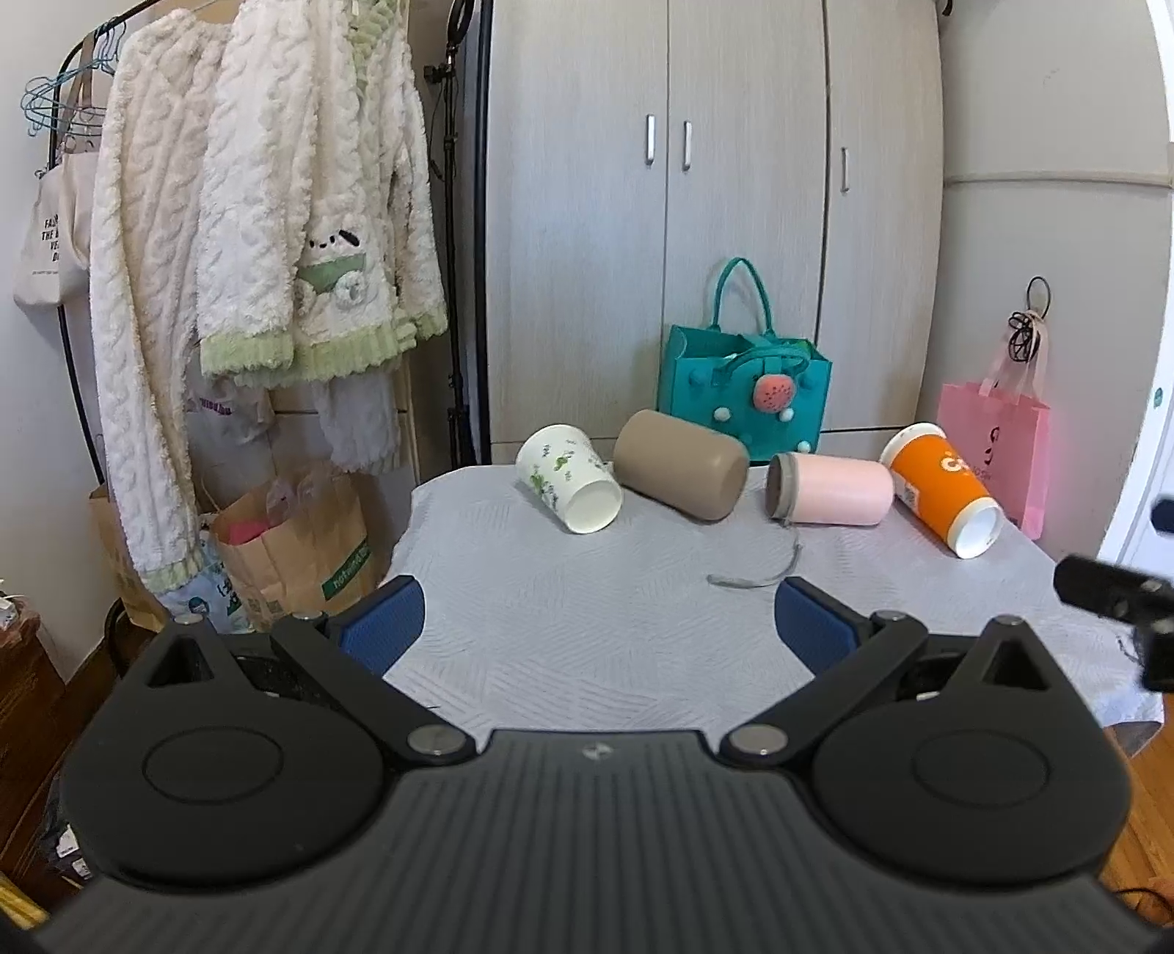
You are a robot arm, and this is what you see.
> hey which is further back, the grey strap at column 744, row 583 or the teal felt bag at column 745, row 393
That's the teal felt bag.
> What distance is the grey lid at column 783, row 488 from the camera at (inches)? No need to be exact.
The camera is 17 in from the grey lid at column 783, row 488.
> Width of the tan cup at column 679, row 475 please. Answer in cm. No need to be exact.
That'd be about 8 cm.
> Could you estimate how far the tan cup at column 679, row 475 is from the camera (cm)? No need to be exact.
The depth is 47 cm.
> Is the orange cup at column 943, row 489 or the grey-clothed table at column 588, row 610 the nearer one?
The grey-clothed table is closest.
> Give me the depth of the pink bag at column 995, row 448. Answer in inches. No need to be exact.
I'd say 34 in.
